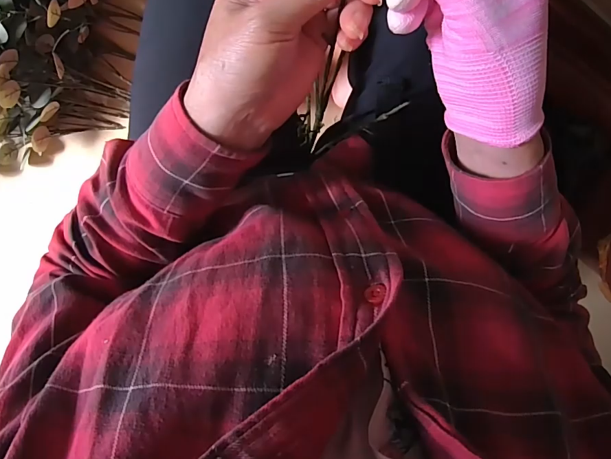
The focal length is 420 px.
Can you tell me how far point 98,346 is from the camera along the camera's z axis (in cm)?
18.0

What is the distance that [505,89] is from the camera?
0.17 m

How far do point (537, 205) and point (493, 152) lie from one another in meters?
0.05

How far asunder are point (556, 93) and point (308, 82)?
59.4cm

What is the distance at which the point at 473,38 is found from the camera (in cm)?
16.3

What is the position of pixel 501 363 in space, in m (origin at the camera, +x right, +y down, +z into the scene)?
(0.096, 0.067, 0.185)

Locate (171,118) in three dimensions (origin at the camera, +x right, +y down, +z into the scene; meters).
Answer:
(-0.073, -0.060, 0.219)

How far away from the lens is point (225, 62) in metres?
0.19

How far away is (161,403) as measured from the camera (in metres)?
0.15

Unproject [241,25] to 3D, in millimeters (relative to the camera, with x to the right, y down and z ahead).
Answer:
(-30, -96, 182)

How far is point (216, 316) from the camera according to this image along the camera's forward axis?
0.601ft

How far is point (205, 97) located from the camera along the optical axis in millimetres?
202

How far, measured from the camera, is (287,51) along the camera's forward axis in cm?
19.3

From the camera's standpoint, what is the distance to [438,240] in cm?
25.2
